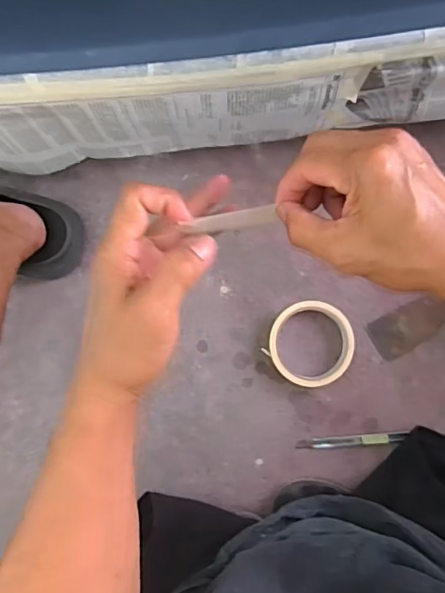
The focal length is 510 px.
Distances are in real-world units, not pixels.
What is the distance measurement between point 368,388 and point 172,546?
0.881 feet

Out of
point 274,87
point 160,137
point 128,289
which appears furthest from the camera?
point 160,137

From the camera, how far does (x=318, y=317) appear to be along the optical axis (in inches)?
23.31

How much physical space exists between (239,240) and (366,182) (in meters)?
0.327

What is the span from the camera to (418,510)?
475mm

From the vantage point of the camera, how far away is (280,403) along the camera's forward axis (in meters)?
0.585

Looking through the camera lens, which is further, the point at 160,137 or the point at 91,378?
the point at 160,137

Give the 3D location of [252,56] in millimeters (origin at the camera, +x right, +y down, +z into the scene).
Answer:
(24, -192, 407)

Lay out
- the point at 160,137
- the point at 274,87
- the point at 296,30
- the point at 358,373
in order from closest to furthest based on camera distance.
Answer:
1. the point at 296,30
2. the point at 274,87
3. the point at 160,137
4. the point at 358,373

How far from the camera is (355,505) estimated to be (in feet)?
1.580

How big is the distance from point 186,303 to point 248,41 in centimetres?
29.9

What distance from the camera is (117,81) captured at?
416 mm

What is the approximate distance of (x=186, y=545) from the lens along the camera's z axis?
1.579ft

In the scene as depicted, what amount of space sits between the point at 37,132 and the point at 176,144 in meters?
0.144

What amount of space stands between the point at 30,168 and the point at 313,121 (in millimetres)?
304

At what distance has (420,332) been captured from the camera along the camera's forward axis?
0.581m

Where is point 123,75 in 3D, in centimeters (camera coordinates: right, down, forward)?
(-7.9, -17.7, 41.0)

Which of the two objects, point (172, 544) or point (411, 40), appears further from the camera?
point (172, 544)

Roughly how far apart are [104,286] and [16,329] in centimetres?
34.4

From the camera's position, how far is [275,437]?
581 millimetres

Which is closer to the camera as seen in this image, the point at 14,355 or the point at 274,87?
the point at 274,87

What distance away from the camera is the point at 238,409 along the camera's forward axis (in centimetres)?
58.6

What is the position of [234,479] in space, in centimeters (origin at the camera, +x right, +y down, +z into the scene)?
(1.4, 20.6, 57.8)
